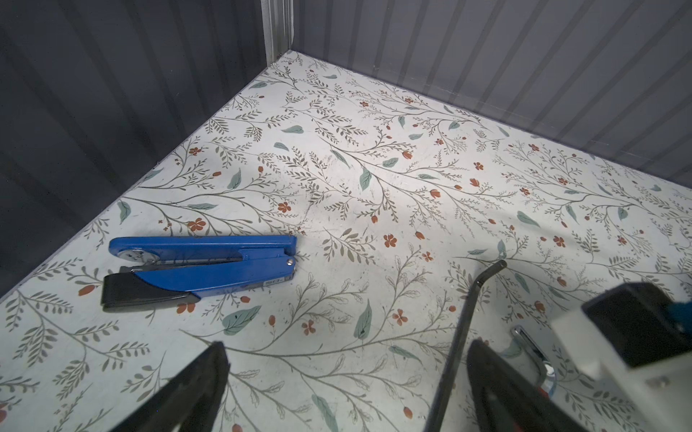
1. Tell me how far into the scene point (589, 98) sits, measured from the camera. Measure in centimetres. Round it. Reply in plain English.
44cm.
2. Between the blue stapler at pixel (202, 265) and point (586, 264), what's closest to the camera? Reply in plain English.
Pretty sure it's the blue stapler at pixel (202, 265).
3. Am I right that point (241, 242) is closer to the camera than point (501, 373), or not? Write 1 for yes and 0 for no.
0
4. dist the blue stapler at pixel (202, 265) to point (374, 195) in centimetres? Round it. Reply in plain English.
roughly 20cm
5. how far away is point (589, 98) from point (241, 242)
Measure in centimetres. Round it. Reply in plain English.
I'd say 61cm.
